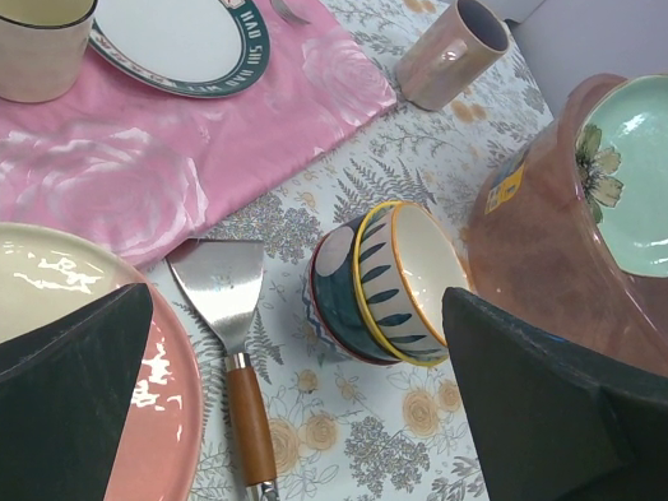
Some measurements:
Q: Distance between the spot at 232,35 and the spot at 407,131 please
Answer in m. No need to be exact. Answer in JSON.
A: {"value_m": 0.24}
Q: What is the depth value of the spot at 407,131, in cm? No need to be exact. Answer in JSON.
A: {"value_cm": 62}
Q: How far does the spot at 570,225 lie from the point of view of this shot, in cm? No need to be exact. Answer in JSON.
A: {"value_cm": 44}
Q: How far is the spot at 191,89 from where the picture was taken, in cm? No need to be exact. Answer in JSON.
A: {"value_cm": 43}
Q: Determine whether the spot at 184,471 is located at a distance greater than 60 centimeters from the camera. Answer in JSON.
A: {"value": false}
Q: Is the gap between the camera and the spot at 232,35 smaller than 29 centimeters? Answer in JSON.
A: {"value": false}
